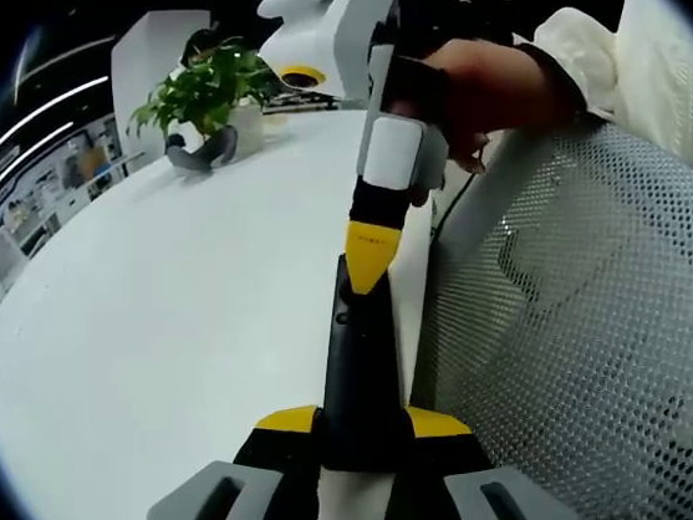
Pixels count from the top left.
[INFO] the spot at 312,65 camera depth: 4.4 inches
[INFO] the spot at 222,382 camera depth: 5.4 inches
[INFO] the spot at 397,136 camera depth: 3.8 inches
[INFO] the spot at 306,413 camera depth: 3.6 inches
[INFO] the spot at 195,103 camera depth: 18.1 inches
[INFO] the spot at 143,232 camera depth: 12.3 inches
